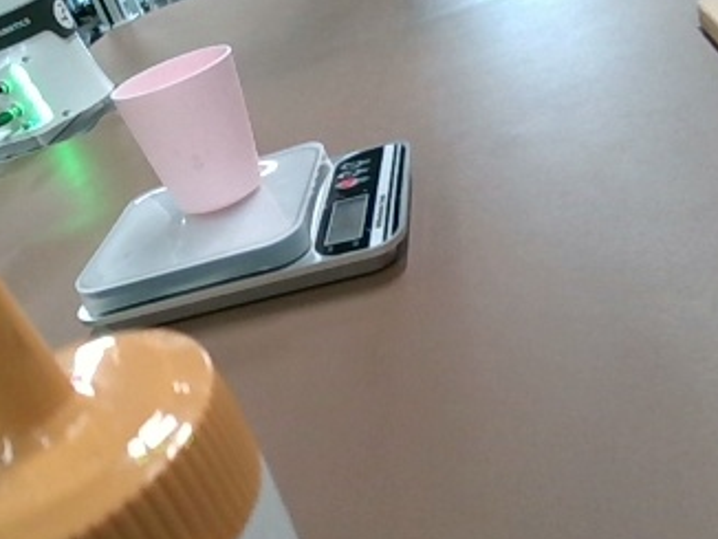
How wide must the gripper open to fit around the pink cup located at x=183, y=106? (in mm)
Around 63 mm.

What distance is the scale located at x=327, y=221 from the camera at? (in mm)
Around 494 mm.

